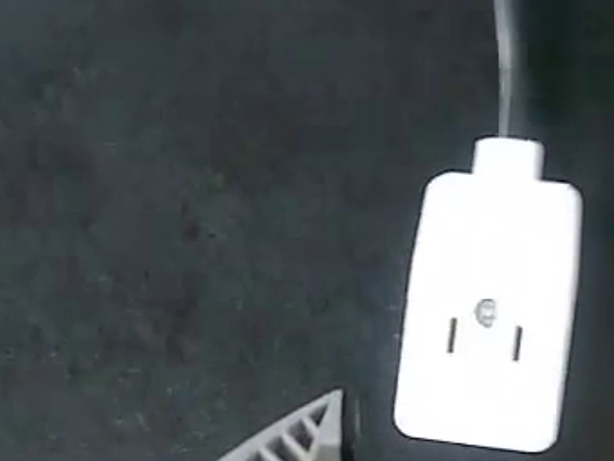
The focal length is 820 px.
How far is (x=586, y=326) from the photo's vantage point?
160 millimetres

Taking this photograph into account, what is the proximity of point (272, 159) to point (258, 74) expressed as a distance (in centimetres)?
1.8

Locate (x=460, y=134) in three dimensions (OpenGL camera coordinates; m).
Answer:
(0.031, 0.020, -0.167)

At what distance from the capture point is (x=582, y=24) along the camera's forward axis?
162 millimetres

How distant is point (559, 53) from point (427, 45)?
0.087 ft

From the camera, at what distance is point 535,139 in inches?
6.43

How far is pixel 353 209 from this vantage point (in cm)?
17.1

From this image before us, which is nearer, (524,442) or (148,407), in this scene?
(524,442)

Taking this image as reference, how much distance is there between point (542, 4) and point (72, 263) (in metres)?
0.11

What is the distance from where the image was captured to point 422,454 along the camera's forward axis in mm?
165

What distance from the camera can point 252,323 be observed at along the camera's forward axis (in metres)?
0.17

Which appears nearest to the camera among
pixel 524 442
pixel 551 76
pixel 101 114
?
pixel 524 442

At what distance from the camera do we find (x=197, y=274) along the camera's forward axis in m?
0.18

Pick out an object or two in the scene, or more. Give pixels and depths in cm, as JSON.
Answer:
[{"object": "white rectangular plastic outlet socket", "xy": [488, 312], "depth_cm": 14.6}, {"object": "black cloth tabletop", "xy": [90, 137], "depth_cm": 18.5}]

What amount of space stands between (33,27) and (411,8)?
0.08m

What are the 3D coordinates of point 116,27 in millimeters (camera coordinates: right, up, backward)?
(-40, 43, -185)

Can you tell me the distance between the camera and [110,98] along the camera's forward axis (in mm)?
184

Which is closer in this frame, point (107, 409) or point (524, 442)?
point (524, 442)
